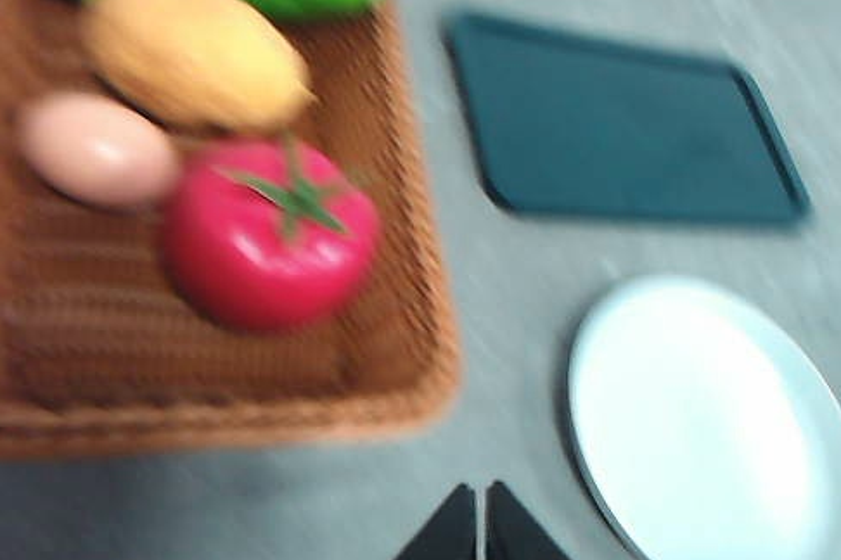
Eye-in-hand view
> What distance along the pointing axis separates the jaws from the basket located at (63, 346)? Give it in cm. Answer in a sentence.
The approach-axis offset between the TCP and the basket located at (63, 346) is 18.3 cm.
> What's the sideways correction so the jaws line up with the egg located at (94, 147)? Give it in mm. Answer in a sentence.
The lateral shift required before the jaws line up with the egg located at (94, 147) is 156 mm to the left.
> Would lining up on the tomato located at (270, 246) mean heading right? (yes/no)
no
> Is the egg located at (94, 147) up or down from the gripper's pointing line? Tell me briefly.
Go up.
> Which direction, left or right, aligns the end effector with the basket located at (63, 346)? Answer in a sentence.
Compared with the jaws, the basket located at (63, 346) is off to the left.
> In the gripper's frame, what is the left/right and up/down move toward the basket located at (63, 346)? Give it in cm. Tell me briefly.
Move 16.6 cm to the left and 4.9 cm down.
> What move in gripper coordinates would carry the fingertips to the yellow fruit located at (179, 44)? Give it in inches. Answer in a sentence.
You'd move 5.1 in to the left, 2.5 in up and 9.8 in forward.
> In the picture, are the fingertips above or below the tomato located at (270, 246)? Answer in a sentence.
In the picture, the fingertips are below the tomato located at (270, 246).
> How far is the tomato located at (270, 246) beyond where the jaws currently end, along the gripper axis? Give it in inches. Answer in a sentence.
Along where the gripper points, the separation between its tips and the tomato located at (270, 246) is 7.0 in.
